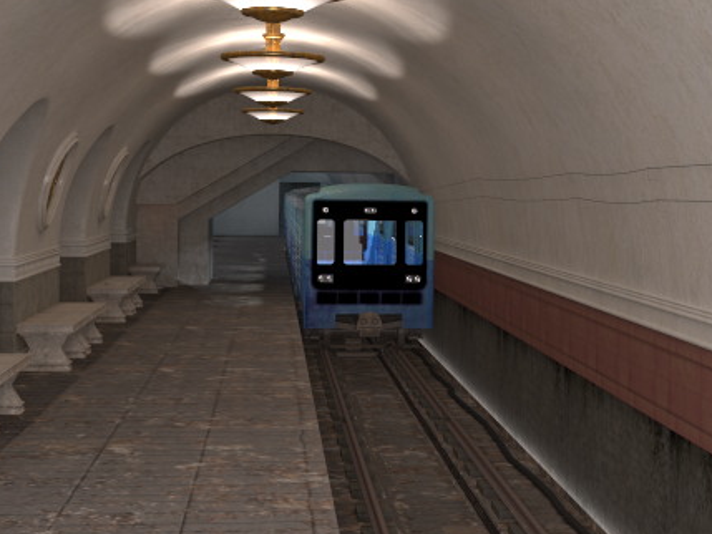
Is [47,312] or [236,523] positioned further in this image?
[47,312]

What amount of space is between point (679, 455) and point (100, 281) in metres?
14.8

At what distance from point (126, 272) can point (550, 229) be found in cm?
1482

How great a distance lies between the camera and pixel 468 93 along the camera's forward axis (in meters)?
16.1

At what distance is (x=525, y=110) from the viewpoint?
546 inches

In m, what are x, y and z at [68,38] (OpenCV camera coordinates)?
(-2.53, -2.02, 13.12)

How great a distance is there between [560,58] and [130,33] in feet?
18.2

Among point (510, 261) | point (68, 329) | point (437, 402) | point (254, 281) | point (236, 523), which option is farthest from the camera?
point (254, 281)

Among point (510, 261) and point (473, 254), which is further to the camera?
point (473, 254)

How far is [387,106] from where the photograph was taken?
2390cm

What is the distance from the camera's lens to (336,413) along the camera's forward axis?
19.5 m

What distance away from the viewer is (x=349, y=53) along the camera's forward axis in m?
19.9

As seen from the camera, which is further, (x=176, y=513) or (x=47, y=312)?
(x=47, y=312)

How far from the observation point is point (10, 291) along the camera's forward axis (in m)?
16.1

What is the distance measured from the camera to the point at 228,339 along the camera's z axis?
65.0 ft

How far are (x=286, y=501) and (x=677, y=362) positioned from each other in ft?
9.69

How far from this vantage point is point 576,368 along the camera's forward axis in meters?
13.8

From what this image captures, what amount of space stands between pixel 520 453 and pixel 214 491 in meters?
7.78

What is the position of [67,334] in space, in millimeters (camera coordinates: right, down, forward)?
(-3103, 716, 16221)

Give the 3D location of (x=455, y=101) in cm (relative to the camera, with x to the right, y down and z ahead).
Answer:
(119, -197, 1743)

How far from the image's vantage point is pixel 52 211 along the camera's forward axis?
59.0ft

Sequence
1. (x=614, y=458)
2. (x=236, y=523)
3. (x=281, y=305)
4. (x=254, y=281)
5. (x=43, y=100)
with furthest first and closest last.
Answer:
(x=254, y=281) > (x=281, y=305) > (x=43, y=100) > (x=614, y=458) > (x=236, y=523)

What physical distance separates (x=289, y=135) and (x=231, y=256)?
52.7 feet
